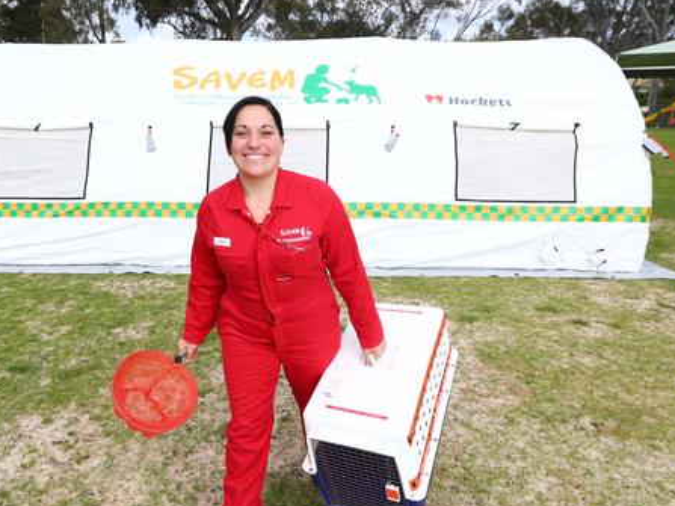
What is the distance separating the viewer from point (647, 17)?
32781 mm

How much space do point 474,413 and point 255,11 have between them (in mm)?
29678

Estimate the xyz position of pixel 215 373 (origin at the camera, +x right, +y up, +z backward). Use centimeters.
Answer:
(-92, -90, -378)

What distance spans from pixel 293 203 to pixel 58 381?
2709mm

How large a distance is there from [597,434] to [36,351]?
4.10m

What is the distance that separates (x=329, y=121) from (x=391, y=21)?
32.8m

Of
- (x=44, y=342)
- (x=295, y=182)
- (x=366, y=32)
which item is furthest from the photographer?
(x=366, y=32)

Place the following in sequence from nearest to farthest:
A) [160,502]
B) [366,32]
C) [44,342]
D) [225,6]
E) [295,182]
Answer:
1. [295,182]
2. [160,502]
3. [44,342]
4. [225,6]
5. [366,32]

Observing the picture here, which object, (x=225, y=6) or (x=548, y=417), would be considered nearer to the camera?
(x=548, y=417)

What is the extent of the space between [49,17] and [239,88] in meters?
30.5

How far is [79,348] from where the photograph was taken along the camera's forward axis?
4114mm

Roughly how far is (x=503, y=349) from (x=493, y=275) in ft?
6.87

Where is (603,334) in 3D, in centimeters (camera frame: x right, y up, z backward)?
(228, -71, -470)

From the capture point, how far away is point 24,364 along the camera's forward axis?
3.80m

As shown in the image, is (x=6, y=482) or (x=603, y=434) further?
(x=603, y=434)

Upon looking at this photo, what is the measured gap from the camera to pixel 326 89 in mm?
6118

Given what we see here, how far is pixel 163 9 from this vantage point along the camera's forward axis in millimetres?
27807

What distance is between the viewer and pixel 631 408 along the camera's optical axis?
11.6 ft

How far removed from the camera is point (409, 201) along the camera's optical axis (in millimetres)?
6272

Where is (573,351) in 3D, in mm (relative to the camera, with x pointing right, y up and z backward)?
(1882, -793, -4354)

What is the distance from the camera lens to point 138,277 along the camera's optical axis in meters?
5.93

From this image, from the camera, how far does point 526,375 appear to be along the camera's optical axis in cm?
392
